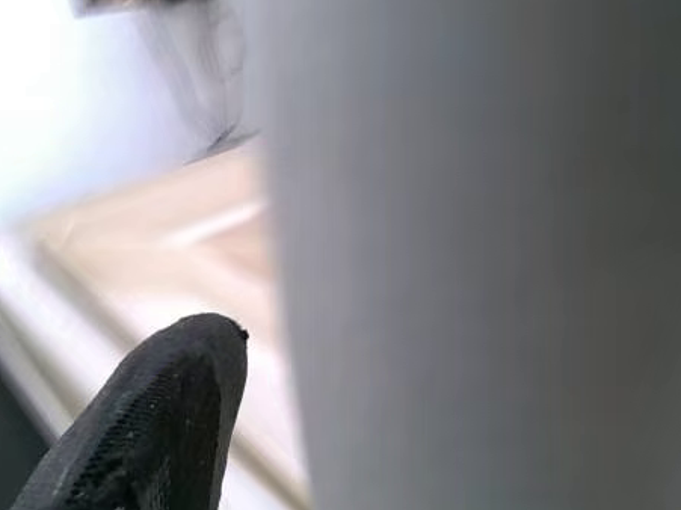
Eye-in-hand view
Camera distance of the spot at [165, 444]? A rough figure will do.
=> 7 cm
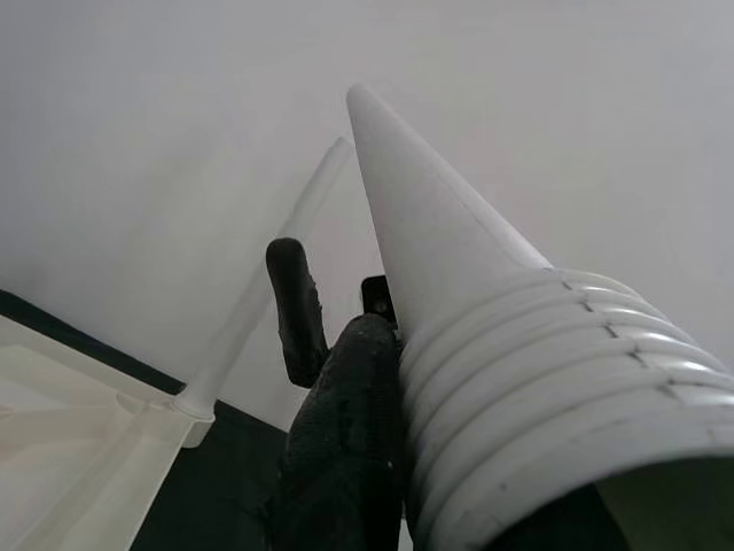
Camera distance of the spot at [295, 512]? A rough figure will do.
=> 6 cm
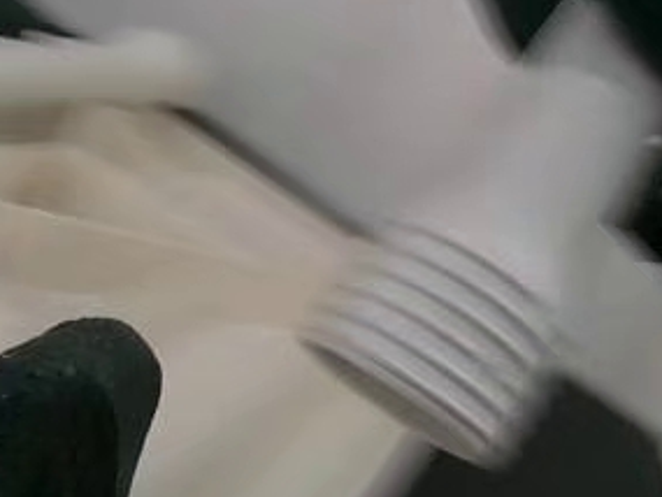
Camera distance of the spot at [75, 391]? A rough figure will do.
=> 8 cm
